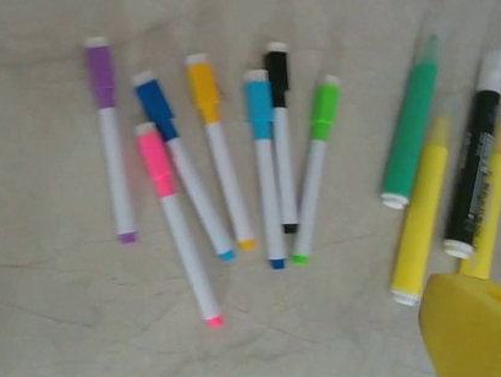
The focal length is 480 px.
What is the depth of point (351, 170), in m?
0.296
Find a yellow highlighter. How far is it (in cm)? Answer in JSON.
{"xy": [420, 212], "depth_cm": 28.8}
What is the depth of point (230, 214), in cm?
26.9
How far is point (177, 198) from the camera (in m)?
0.260
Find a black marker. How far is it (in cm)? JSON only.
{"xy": [469, 191], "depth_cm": 29.8}
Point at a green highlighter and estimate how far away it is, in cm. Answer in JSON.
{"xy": [416, 110], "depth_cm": 30.3}
